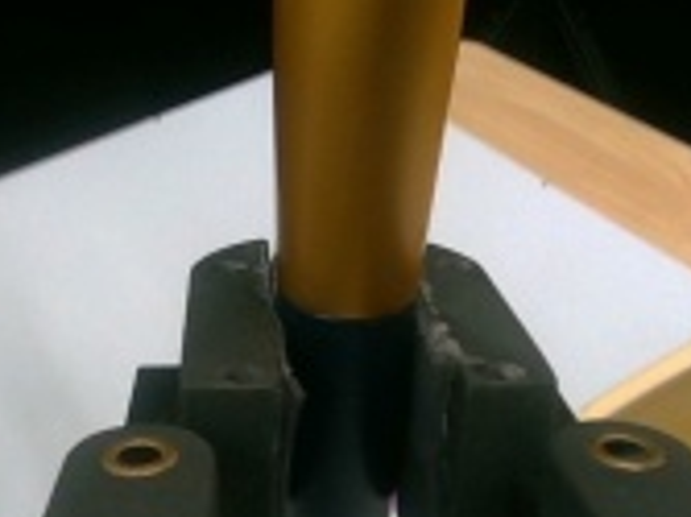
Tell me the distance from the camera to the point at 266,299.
9.8 centimeters
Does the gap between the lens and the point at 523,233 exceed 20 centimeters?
yes
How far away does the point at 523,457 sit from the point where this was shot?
8.2 centimeters
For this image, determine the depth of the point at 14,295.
42.5 centimeters
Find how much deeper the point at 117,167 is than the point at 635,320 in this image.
12.4 centimeters
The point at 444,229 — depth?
44.2 centimeters
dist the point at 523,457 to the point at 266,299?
3.2 centimeters
